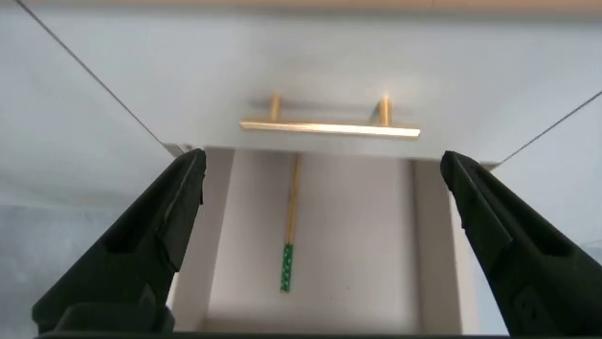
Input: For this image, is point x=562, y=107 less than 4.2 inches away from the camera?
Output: No.
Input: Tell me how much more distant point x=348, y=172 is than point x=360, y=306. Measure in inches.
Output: About 2.7 inches.
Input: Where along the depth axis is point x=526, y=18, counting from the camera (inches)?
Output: About 6.7 inches.
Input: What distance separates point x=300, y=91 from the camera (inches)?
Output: About 9.7 inches.
